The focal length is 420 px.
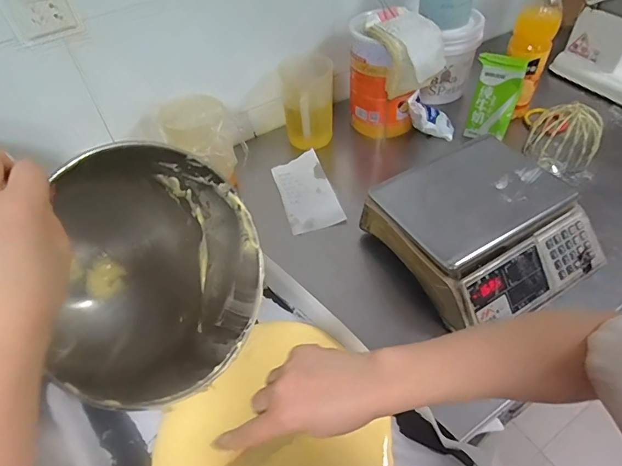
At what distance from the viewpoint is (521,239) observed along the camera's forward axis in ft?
2.367

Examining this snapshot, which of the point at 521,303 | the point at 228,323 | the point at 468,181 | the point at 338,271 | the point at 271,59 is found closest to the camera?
the point at 228,323

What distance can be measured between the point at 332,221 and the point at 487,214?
0.312 meters

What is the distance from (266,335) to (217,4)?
913mm

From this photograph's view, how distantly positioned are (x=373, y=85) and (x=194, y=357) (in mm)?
802

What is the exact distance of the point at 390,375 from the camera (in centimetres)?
36.3

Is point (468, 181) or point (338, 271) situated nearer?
point (468, 181)

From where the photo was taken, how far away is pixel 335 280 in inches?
34.70

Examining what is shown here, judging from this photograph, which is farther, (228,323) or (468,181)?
(468,181)

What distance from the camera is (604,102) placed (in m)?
1.246

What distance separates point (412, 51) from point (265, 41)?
0.476 meters

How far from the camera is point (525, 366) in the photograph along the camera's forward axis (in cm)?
34.2

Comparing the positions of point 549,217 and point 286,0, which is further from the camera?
point 286,0

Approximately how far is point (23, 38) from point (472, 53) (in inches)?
40.42

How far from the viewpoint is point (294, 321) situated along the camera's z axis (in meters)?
0.757

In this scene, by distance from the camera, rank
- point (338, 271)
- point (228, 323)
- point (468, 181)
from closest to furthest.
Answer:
point (228, 323) < point (468, 181) < point (338, 271)

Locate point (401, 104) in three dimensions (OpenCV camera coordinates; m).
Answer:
(0.226, -0.319, 1.057)

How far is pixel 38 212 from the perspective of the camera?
26.7 cm

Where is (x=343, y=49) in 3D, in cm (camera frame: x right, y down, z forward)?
(8.3, -46.6, 107.5)

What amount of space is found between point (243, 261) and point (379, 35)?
0.678m

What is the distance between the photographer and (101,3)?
111.0 centimetres

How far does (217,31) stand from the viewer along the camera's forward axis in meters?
1.194

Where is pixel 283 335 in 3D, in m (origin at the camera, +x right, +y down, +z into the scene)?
(-0.047, 0.175, 0.727)
